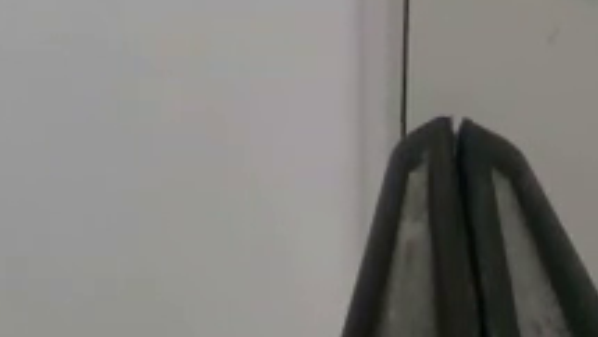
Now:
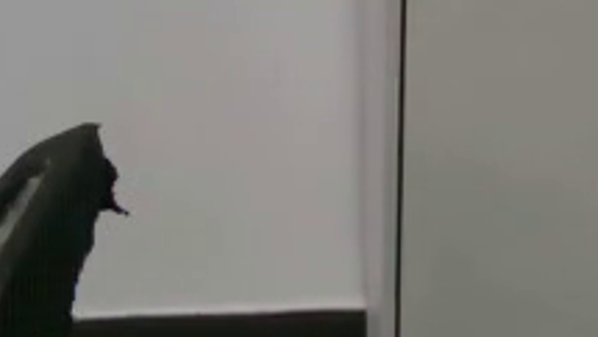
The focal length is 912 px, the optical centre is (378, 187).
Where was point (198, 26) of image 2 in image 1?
[219, 205]
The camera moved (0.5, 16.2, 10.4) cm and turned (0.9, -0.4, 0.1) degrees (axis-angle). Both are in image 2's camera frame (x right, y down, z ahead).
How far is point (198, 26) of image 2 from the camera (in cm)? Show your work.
In image 1: (219, 205)
Lens distortion: small
With the camera's turn undone = (219, 205) rotated by (-0.9, 0.4, -0.1) degrees = (226, 220)
Shift in y = 220 - 26 = 194 px
Pixels from centre = 220 - 187 = 33 px
Depth = (focal length * move down - pixels from centre * move ahead) / shift = (912 * 16.2 - 33 * 10.4) / 194 = (14774.4 - 343.2) / 194 = 14431.2 / 194 = 74.4 cm
